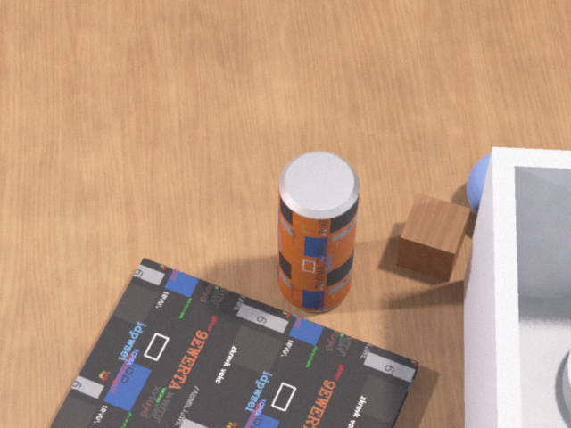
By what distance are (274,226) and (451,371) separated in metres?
0.17

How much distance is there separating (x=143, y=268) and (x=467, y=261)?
0.23 meters

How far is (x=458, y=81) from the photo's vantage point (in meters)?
1.22

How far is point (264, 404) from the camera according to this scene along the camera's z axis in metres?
1.05

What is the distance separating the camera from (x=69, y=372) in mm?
1082

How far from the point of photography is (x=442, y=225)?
110.2 cm

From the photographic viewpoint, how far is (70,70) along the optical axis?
1.22m

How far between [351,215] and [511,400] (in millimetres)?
187

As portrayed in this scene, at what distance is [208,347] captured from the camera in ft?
3.53

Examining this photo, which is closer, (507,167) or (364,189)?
(507,167)

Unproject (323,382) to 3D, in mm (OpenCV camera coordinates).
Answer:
(26, 116, 1062)

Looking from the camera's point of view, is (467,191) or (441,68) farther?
(441,68)

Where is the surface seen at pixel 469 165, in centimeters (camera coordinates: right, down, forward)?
(14.0, -3.7, 117.7)

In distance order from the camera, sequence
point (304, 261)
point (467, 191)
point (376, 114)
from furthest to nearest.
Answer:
point (376, 114)
point (467, 191)
point (304, 261)

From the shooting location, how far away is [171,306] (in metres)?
1.09

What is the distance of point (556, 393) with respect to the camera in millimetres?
1074

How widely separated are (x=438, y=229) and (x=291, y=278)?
0.11 m

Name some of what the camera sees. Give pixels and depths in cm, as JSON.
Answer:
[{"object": "book", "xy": [227, 365], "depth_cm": 106.8}, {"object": "can", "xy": [317, 230], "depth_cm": 101.0}]
